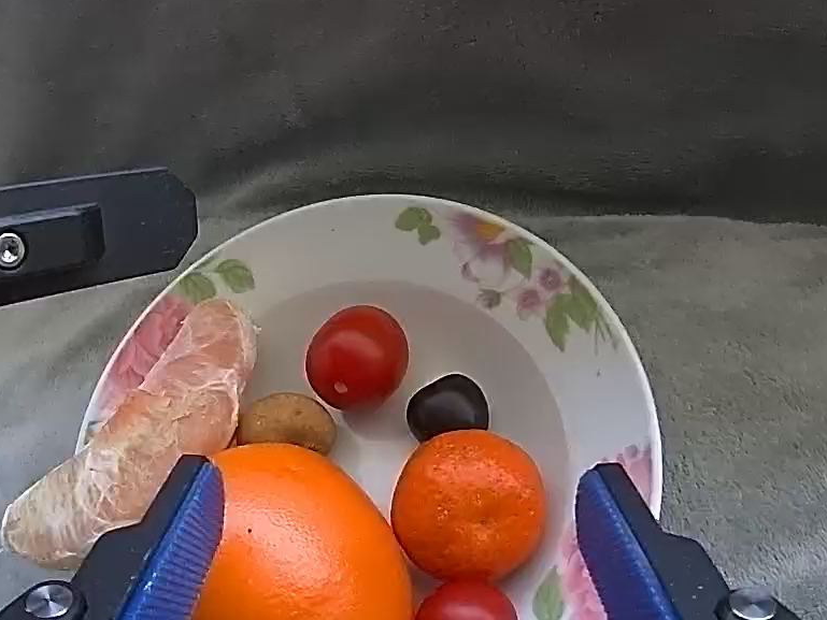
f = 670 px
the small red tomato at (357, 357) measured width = 3.2 centimeters.
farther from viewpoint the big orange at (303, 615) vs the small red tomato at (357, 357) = The small red tomato.
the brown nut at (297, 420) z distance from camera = 18.9 centimeters.
